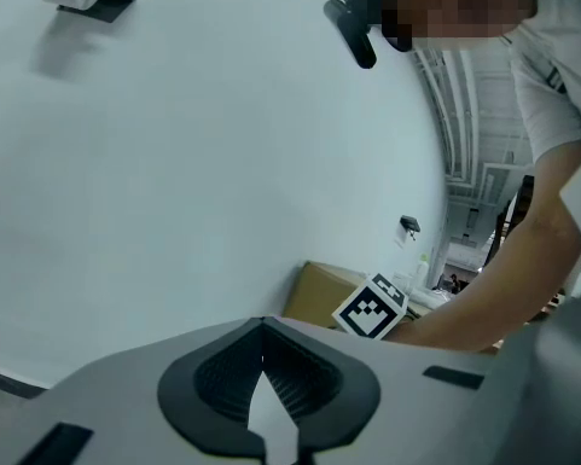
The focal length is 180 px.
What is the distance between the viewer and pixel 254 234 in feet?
1.568

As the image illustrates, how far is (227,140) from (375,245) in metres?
0.859

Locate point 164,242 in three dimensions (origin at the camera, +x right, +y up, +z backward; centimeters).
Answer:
(-26.8, -2.1, -33.4)

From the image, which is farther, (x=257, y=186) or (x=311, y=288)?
(x=311, y=288)

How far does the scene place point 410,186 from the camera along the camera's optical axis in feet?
3.847

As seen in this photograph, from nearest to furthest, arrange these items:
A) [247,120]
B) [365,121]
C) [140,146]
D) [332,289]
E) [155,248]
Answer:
[140,146], [155,248], [247,120], [332,289], [365,121]

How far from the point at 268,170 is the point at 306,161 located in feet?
0.461

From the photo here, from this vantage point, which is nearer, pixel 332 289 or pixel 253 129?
pixel 253 129

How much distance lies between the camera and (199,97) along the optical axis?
0.311m

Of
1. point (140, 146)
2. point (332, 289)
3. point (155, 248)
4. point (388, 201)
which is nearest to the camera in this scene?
point (140, 146)

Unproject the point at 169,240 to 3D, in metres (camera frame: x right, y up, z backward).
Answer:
(-0.259, -0.019, -0.341)

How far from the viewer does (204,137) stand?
0.343 meters

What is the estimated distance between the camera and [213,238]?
407 millimetres

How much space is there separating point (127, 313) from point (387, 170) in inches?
46.15

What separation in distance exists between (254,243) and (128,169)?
0.343 meters

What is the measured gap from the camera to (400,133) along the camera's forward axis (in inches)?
37.87

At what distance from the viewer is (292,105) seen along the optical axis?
472 mm

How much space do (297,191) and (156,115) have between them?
0.411 meters

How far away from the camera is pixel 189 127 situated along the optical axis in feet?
1.033

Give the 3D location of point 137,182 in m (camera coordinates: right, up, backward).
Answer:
(-0.295, 0.099, -0.274)

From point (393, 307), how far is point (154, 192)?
44.4 centimetres

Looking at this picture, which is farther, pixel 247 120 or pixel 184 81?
pixel 247 120

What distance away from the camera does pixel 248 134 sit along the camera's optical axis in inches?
16.05
